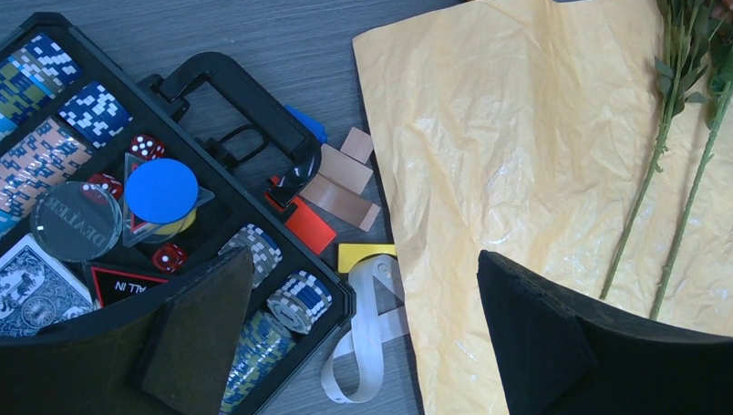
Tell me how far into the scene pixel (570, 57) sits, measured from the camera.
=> 38.9 cm.
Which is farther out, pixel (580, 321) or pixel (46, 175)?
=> Pixel (46, 175).
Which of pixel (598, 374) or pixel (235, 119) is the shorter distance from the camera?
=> Pixel (598, 374).
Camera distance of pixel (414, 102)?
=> 33.9 cm.
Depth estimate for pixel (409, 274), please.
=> 33.2 cm.
